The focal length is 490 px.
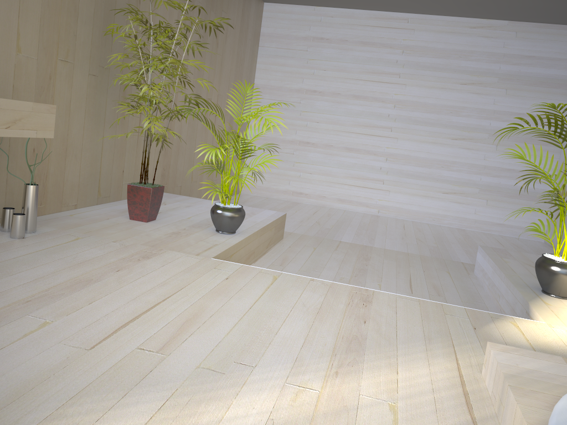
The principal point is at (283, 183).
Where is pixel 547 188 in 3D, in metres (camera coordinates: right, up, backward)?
(3.74, -0.08, -6.93)

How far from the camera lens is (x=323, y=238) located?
5188mm

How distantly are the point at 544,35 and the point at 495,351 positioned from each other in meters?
6.41

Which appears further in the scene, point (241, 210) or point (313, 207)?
point (313, 207)

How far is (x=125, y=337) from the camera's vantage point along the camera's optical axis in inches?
68.3

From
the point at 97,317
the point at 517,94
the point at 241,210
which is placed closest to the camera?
the point at 97,317

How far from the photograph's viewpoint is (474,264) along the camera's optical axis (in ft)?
16.1

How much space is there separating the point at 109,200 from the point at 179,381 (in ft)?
9.86

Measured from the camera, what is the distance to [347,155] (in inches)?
296

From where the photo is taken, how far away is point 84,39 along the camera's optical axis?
3.58m

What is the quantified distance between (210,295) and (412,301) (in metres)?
1.07

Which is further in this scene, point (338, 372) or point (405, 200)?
point (405, 200)

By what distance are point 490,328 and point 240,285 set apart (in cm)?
122

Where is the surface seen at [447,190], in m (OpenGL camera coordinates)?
(2.41, -0.11, -7.23)

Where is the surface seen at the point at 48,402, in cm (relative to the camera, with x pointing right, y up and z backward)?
(-62, -58, -130)

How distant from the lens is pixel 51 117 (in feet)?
8.47

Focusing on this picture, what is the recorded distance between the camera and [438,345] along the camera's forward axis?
6.66 ft

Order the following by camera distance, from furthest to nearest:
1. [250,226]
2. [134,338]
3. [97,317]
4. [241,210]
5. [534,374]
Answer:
[250,226], [241,210], [97,317], [134,338], [534,374]

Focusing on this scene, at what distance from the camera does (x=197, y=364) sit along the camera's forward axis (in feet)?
5.28

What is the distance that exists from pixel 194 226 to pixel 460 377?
7.78 ft

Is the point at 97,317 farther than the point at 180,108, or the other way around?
the point at 180,108

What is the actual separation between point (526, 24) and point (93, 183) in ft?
20.1

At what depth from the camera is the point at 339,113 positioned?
24.6 feet
